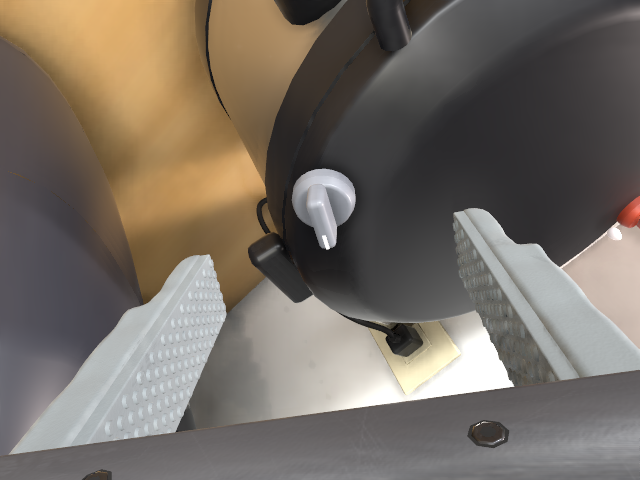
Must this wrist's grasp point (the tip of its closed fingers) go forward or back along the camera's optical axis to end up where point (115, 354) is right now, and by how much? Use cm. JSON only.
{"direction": "back", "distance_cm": 5.9}

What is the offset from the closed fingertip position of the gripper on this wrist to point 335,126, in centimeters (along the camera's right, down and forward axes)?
(0.2, -6.0, 5.7)

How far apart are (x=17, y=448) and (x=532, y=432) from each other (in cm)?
8.9

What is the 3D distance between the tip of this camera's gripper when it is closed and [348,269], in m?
0.111

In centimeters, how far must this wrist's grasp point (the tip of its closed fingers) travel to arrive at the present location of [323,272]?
12.0

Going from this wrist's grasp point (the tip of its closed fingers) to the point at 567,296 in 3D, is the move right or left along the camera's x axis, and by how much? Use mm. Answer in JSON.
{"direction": "right", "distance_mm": 46}

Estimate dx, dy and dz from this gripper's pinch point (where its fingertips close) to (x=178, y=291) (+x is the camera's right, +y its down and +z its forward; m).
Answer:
(-0.046, 0.006, -0.027)

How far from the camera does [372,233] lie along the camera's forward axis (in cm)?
27.4

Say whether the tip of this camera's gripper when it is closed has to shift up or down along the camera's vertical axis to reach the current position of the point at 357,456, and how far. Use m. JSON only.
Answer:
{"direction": "down", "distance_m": 0.017}

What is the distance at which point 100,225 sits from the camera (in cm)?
34.0

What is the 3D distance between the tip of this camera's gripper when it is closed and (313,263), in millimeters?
116

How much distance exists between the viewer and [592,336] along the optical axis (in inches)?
3.81

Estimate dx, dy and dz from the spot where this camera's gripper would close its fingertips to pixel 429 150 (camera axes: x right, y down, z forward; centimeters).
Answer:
(4.4, -4.9, 5.8)

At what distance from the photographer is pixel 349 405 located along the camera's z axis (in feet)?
1.922

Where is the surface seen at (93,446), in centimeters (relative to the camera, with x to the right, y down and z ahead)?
(-3.2, 3.0, 7.8)

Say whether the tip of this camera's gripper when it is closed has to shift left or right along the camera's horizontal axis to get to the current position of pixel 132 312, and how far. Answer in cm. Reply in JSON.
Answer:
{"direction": "left", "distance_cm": 5.6}

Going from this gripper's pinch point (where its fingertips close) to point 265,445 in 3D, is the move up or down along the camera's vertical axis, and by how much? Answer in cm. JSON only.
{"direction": "down", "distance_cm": 1.8}

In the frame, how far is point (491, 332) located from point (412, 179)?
4.85 inches

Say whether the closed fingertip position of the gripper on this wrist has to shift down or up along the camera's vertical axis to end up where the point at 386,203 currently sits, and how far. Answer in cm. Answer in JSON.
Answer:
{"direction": "up", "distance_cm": 2.6}

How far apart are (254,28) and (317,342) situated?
40.3 centimetres
